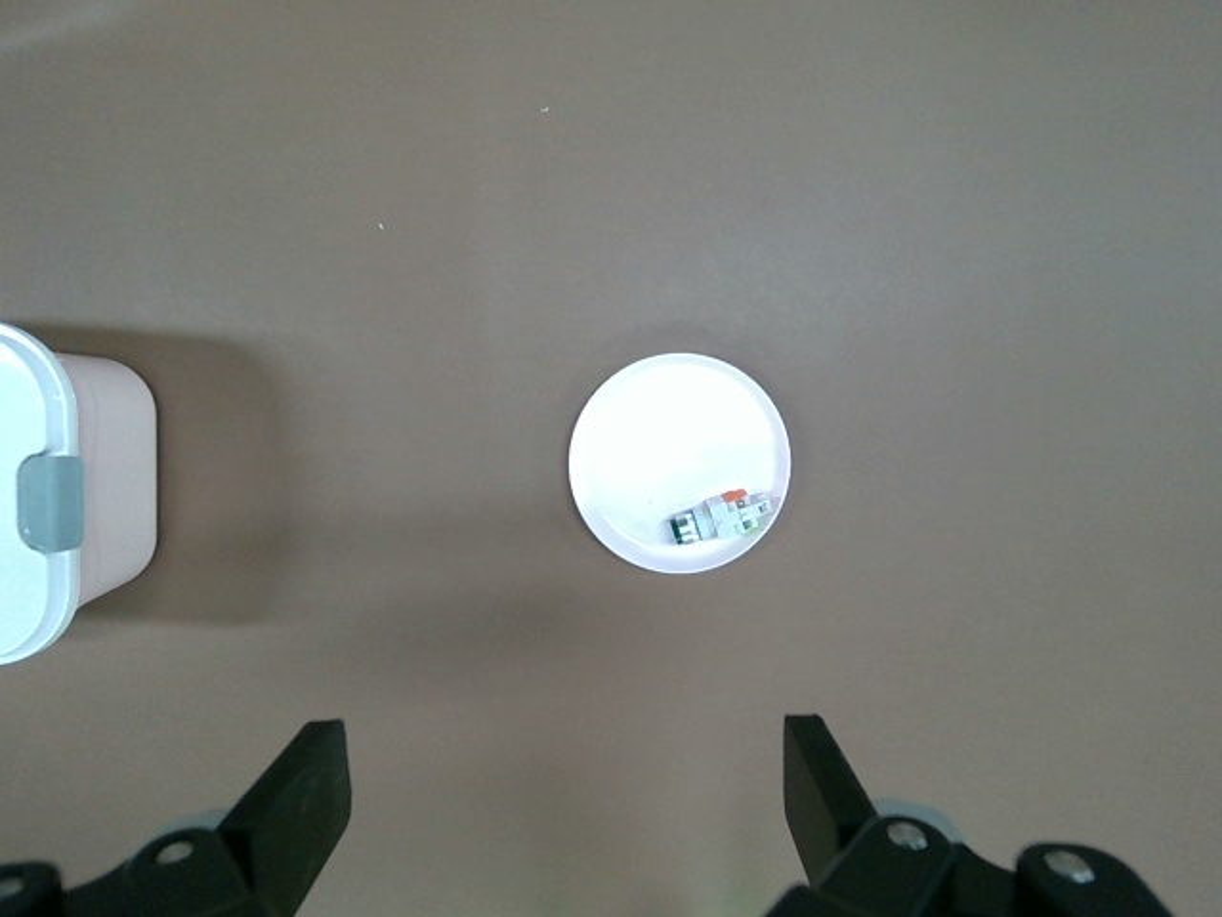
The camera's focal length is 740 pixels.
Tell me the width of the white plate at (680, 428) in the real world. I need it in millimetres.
It's about 184 millimetres across.

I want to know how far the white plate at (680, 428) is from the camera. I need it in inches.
That's 24.6 inches.

